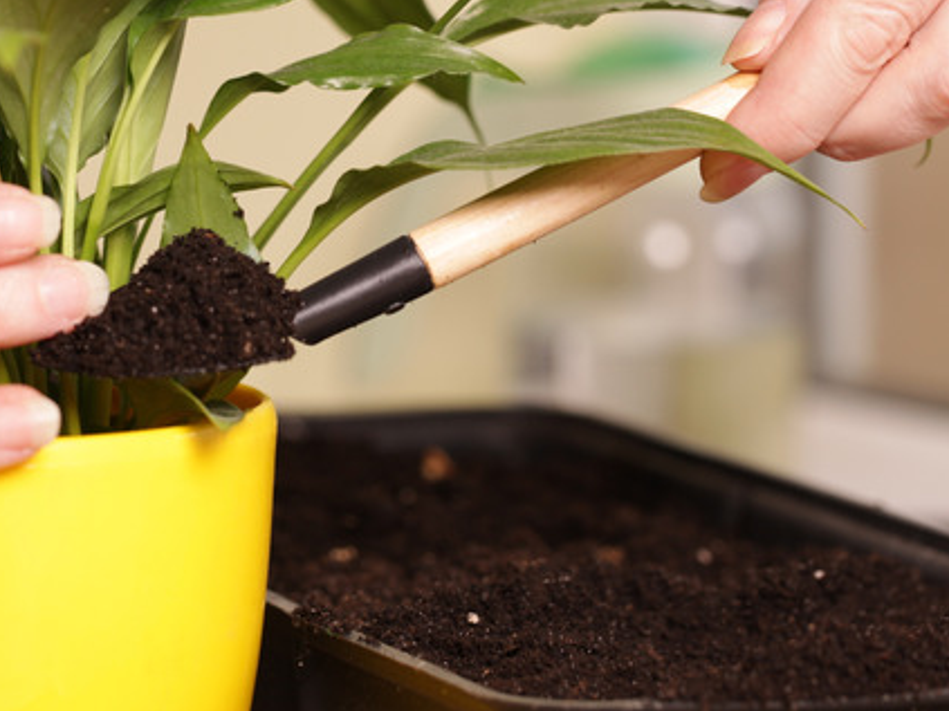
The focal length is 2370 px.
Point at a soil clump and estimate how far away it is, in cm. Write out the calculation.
Position in the image: (182, 317)
Edge pixels: (34, 355), (295, 292)
Size in pixels = sqrt((295 - 34)^2 + (355 - 292)^2) = 268 px
Physical size: about 4.9 cm
Depth = focal length * physical size / size in pixels = 2370 * 4.9 / 268 = 43.3 cm
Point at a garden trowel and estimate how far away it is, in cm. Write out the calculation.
Position in the image: (400, 263)
Edge pixels: (43, 364), (750, 81)
Size in pixels = sqrt((750 - 43)^2 + (364 - 81)^2) = 762 px
Physical size: about 15.4 cm
Depth = focal length * physical size / size in pixels = 2370 * 15.4 / 762 = 47.9 cm
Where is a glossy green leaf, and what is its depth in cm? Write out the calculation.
Position in the image: (546, 153)
Edge pixels: (312, 216), (797, 171)
Size in pixels = sqrt((797 - 312)^2 + (216 - 171)^2) = 487 px
Physical size: about 9.2 cm
Depth = focal length * physical size / size in pixels = 2370 * 9.2 / 487 = 44.8 cm
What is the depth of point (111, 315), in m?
0.43
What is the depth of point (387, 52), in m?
0.47
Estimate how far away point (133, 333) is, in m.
0.43
